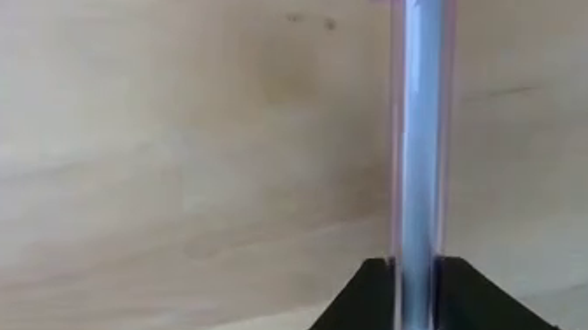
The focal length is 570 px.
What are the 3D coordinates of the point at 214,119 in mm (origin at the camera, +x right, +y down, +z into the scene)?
(-15, -9, 114)

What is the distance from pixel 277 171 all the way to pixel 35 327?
0.071 m

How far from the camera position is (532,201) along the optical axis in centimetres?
10.6

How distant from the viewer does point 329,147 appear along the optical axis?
11.1cm

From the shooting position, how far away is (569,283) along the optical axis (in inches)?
4.32

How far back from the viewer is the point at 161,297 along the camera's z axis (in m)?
0.129

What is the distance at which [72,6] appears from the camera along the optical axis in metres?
0.112

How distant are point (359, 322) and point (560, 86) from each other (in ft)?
0.189

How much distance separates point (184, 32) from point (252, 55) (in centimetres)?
1.3

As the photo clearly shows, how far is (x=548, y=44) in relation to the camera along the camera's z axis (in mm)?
97

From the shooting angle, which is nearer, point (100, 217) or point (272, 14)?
point (272, 14)

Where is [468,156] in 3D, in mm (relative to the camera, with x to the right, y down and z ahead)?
(33, -2, 106)

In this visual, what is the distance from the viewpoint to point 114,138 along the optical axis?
119mm

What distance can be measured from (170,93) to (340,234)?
4.3 cm

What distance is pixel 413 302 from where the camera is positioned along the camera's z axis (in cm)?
10.4

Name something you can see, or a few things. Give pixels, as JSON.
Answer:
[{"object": "pinkish see-through pen", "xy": [417, 89]}]

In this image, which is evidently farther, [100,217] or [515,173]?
[100,217]

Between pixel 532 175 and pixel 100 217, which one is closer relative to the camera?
pixel 532 175
